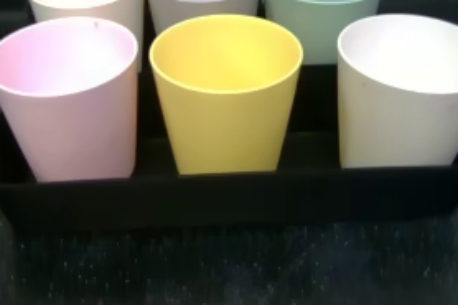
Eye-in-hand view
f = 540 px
<question>What depth would a depth sensor at the camera report for the pink cup at pixel (x=60, y=65)?
A. 0.297m B. 0.552m</question>
<answer>A.</answer>
<question>I'm curious how wide the yellow cup at pixel (x=224, y=56) is.
A. 0.064m B. 0.109m</question>
<answer>A.</answer>
<question>If I'm looking through this camera, how far away is the white cup at pixel (x=419, y=66)?
A. 0.989m B. 0.442m C. 0.296m D. 0.661m</question>
<answer>C.</answer>
